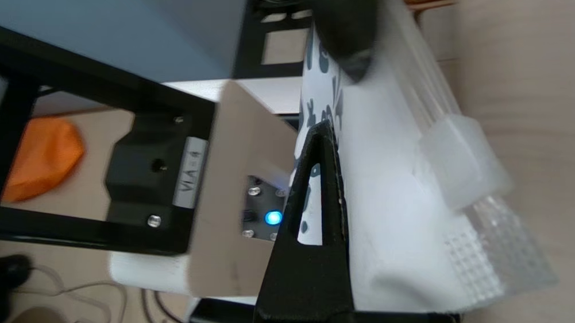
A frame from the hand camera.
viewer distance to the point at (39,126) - 176.9 cm
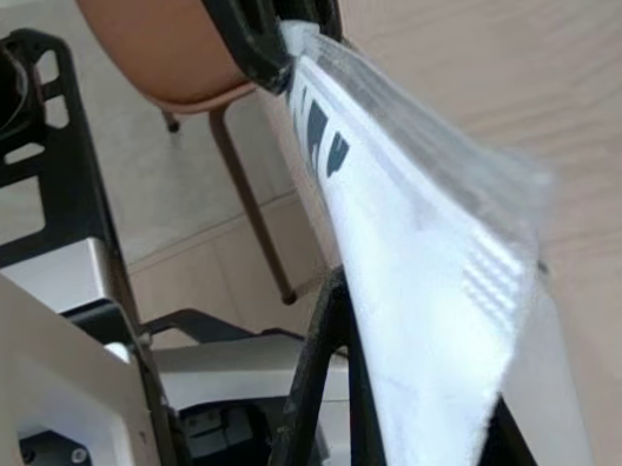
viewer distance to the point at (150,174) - 137.6 cm
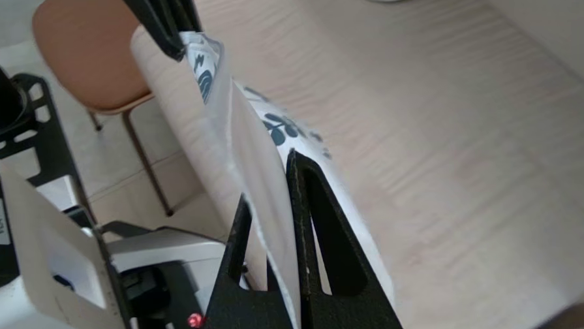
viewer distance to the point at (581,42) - 41.1 cm
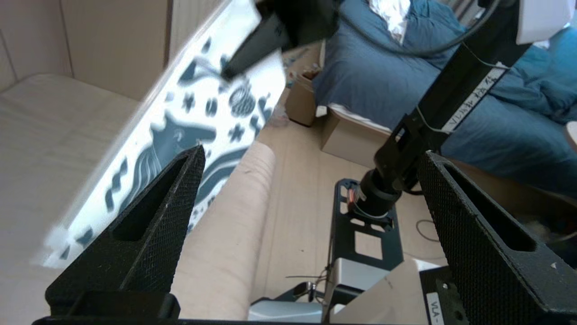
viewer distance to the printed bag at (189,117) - 22.8 cm
